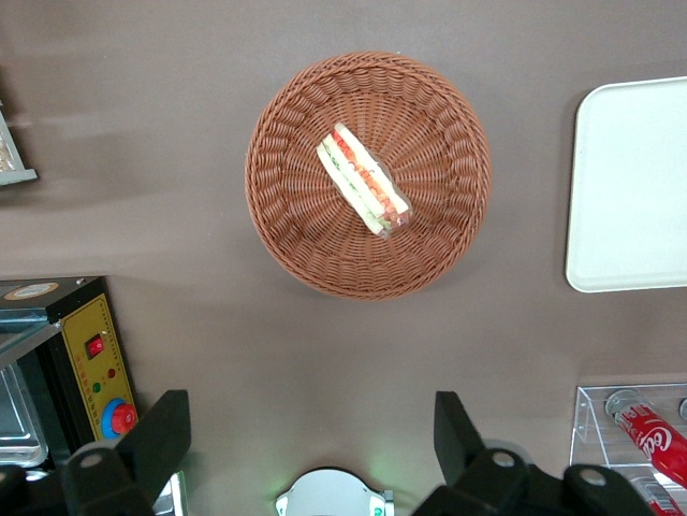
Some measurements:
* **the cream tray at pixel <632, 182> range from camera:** 0.530 m
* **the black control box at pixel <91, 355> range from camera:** 0.587 m
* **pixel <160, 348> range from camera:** 0.656 m
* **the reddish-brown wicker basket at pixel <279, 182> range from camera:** 0.550 m
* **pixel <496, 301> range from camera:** 0.595 m
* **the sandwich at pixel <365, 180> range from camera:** 0.461 m
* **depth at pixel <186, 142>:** 0.553 m
